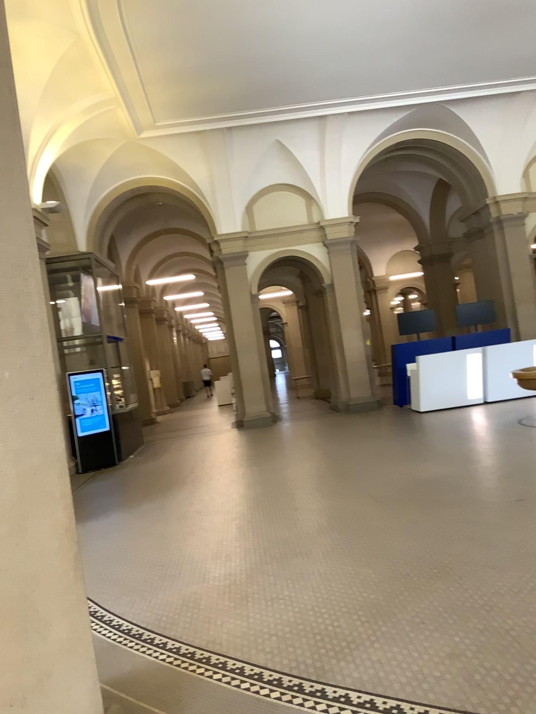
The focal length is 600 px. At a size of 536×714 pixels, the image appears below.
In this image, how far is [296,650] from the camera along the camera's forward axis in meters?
3.08

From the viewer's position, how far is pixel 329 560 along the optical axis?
4254 mm

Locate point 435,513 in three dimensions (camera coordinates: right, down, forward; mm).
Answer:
(1367, 1301, 4895)

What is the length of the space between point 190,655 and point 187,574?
1221 millimetres

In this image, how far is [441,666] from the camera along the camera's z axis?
107 inches

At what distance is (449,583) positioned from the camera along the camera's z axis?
142 inches

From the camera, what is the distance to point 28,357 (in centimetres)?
206

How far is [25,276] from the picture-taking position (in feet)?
6.87

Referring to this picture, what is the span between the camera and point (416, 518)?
483 cm

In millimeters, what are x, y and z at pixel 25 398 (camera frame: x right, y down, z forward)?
(-831, 150, 2031)

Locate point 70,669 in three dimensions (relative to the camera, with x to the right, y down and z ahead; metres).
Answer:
(-0.69, 1.09, 2.06)

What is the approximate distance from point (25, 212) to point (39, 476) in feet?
3.09

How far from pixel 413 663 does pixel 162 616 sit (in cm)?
165

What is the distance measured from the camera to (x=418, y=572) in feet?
12.6

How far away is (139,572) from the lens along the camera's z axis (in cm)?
461
